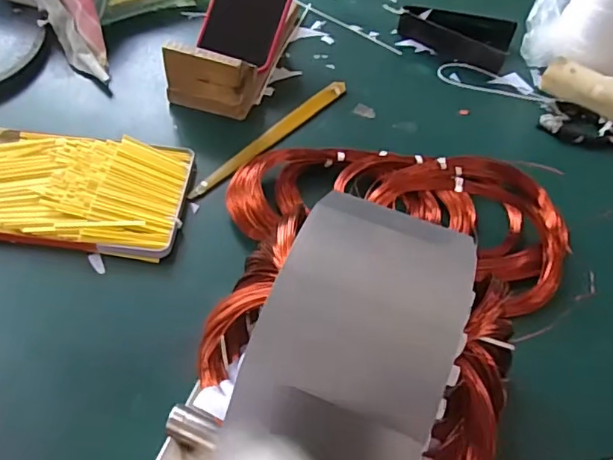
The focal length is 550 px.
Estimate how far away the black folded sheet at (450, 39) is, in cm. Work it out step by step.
Edges: (398, 20), (509, 49)
Physical size: about 13.2 cm
Size in pixels = sqrt((509 - 398)^2 + (49 - 20)^2) = 115 px
Depth = focal length * physical size / size in pixels = 550 * 13.2 / 115 = 63.1 cm
